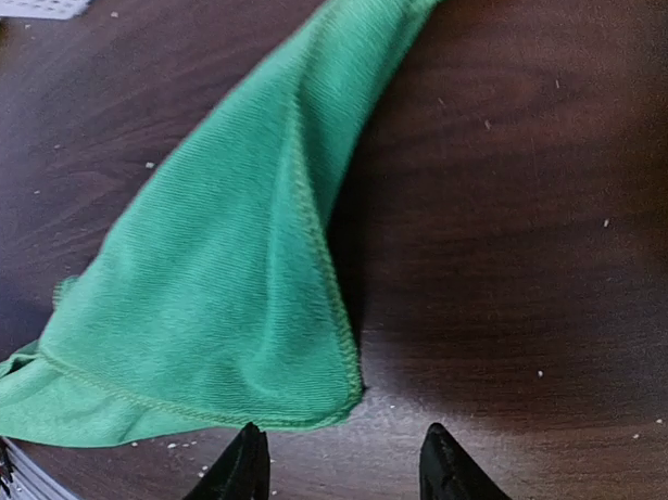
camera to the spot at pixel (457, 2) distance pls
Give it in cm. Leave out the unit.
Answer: 12.5
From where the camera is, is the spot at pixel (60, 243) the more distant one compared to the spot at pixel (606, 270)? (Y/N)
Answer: Y.
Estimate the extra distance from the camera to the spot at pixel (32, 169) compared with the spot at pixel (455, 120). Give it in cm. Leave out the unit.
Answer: 11.8
